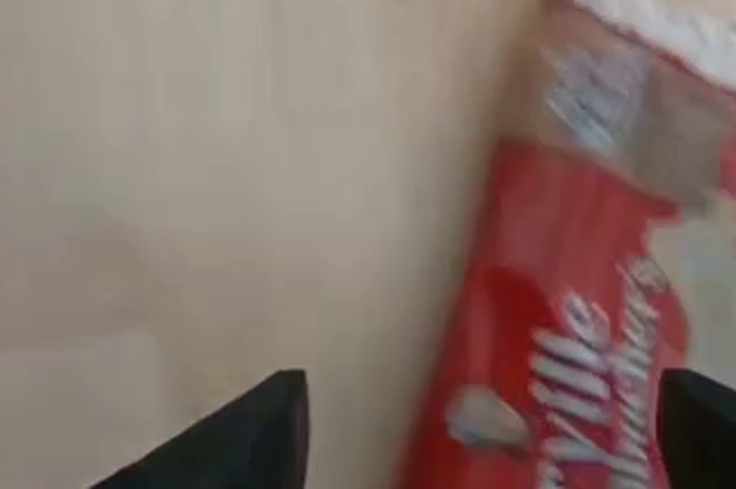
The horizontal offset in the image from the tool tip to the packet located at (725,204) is 0.052 meters right.
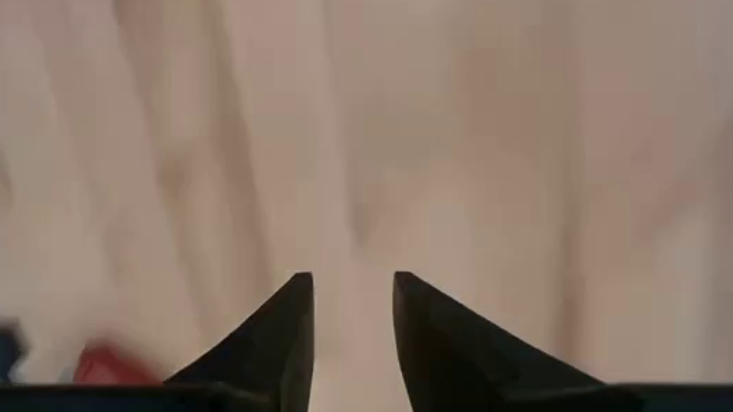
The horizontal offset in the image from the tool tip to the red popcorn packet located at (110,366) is 0.127 meters left.
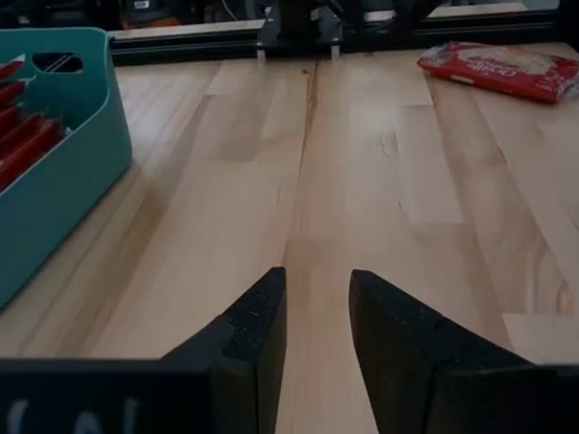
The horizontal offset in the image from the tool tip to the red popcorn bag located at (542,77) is 0.262 meters right.
